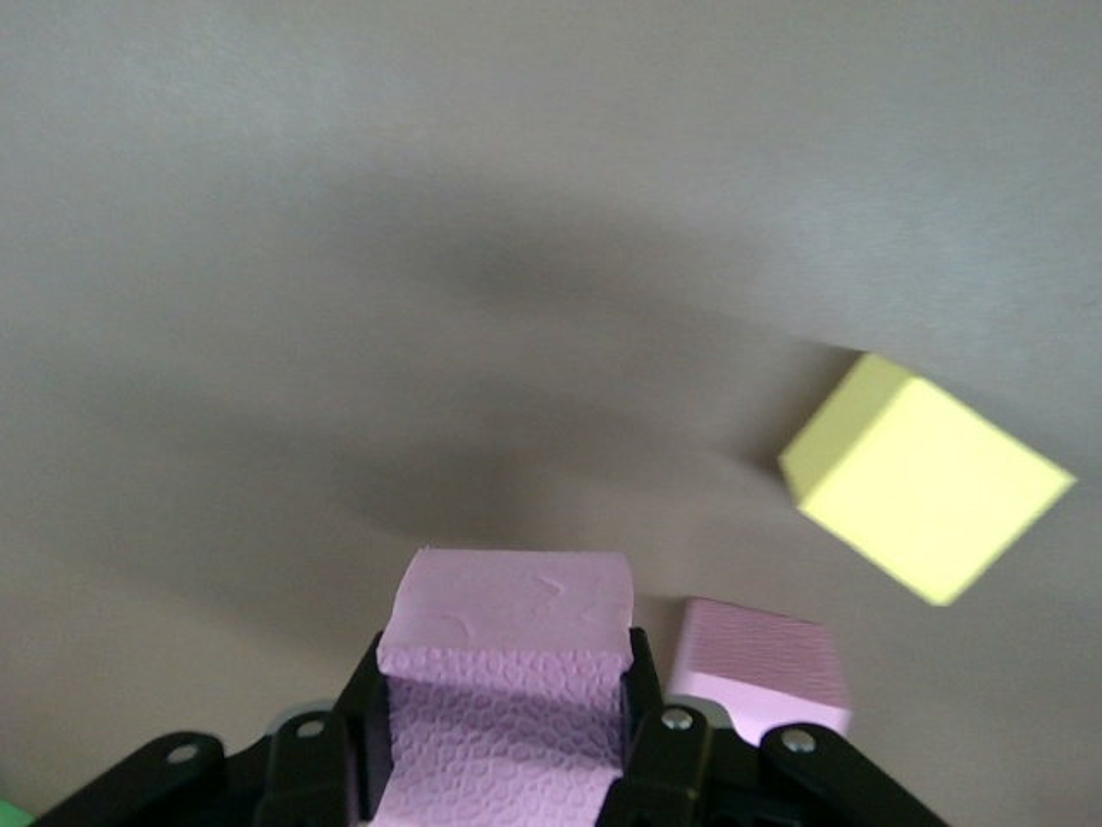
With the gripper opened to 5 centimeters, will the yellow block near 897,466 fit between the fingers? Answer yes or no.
No.
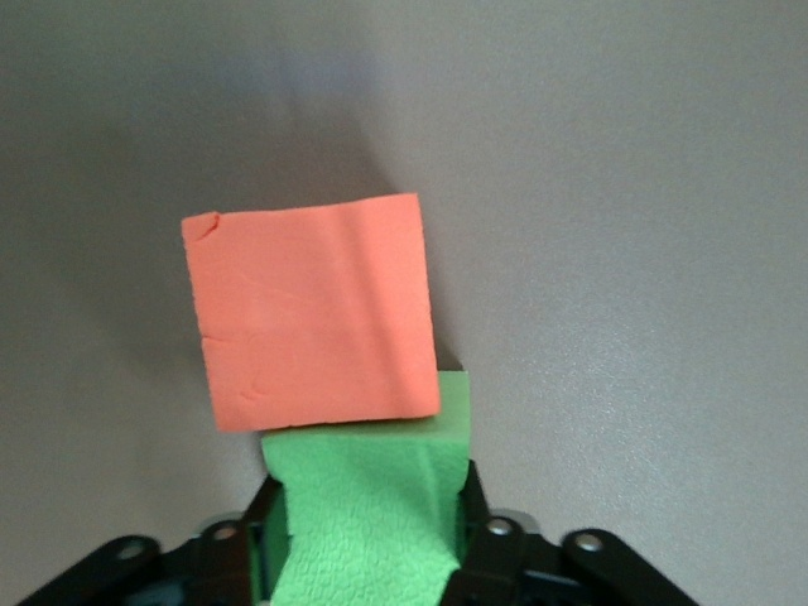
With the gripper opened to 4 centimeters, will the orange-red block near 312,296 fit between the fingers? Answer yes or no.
No.
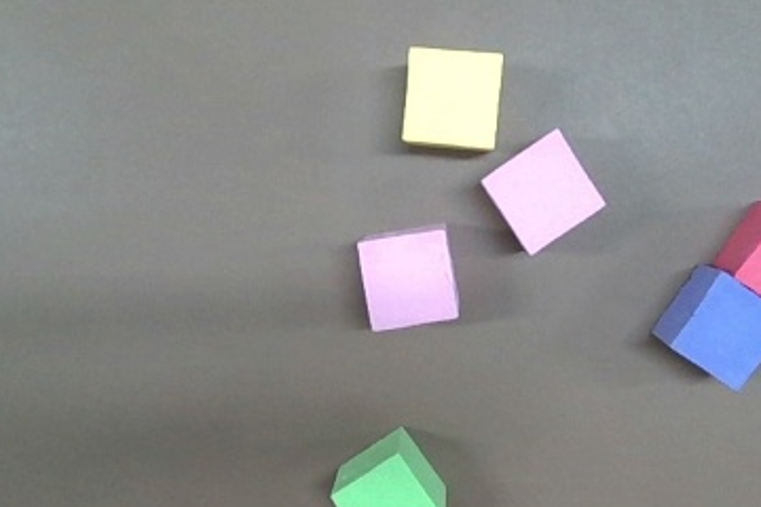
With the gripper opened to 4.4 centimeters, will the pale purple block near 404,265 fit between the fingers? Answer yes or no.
No.
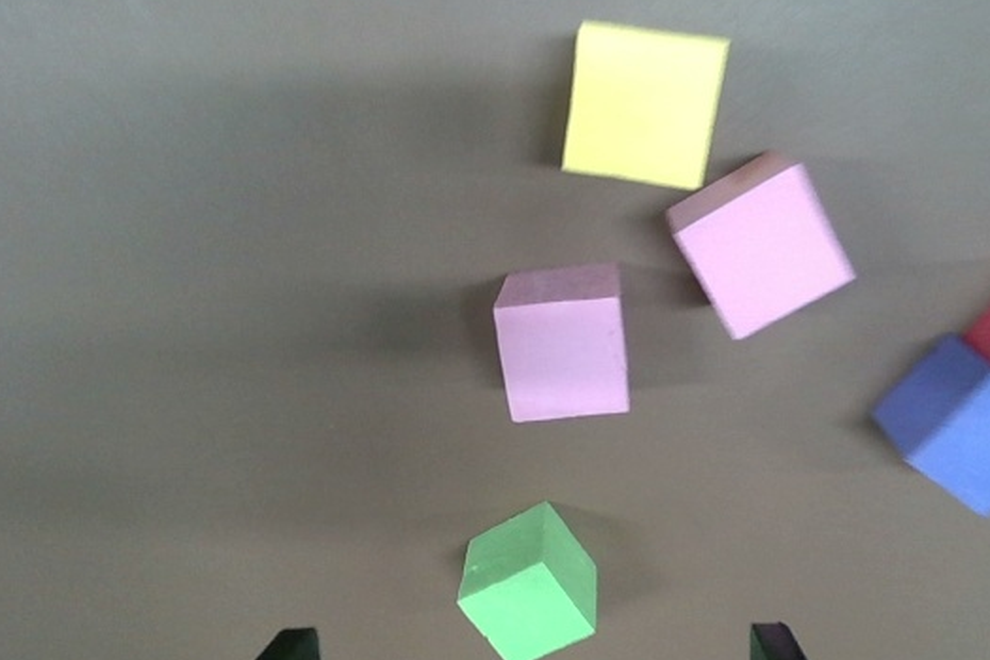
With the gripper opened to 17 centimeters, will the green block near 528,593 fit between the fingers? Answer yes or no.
Yes.
